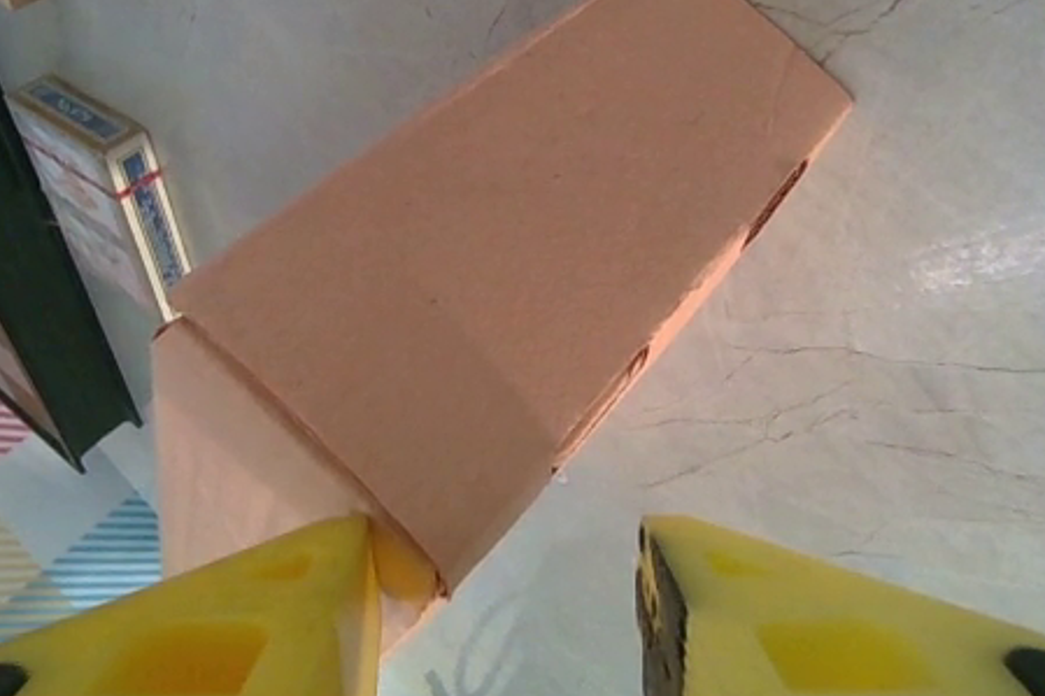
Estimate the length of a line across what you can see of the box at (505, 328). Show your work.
Real span ≈ 4.3 cm
Endpoints: (332, 176), (603, 414)
Span in the image = √((603 - 332)² + (414 - 176)²) = 361 px
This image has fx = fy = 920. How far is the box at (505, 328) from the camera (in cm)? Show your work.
Depth = focal length · real span / span in the image = 920 · 4.3 / 361 = 11.0 cm
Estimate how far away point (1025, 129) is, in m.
0.13
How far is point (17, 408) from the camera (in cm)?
54.4
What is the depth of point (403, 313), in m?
0.10
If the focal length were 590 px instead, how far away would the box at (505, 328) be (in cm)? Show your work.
Depth = focal length · real span / span in the image = 590 · 4.3 / 361 = 7.0 cm
